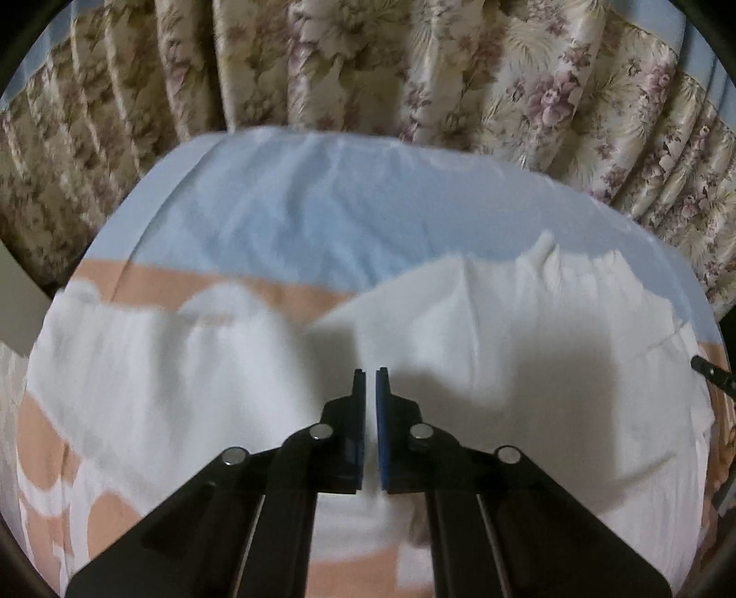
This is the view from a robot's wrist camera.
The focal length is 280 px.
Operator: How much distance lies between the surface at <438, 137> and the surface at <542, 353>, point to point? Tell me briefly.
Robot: roughly 18.7 inches
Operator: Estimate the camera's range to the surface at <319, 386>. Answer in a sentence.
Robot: That's 5.3 inches.
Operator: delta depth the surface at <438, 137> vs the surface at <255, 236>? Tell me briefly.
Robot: 11.0 inches.
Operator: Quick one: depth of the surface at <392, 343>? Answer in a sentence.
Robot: That's 6.2 inches.
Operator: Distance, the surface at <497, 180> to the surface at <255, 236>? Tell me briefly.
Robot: Roughly 10.6 inches.
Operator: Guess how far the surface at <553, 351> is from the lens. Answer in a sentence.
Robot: I'd say 6.6 inches.
